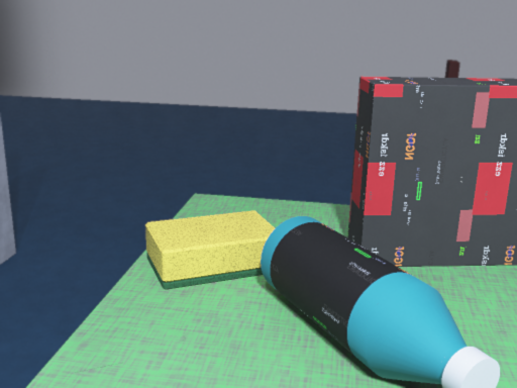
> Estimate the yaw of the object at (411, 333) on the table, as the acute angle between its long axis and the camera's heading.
29 degrees
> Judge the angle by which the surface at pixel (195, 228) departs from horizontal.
0 degrees
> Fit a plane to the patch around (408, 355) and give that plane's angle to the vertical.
8 degrees
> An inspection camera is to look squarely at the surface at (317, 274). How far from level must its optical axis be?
34 degrees
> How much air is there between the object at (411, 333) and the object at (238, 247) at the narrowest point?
0.033 m
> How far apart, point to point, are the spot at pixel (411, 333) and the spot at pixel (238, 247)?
0.191 m
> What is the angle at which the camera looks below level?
18 degrees
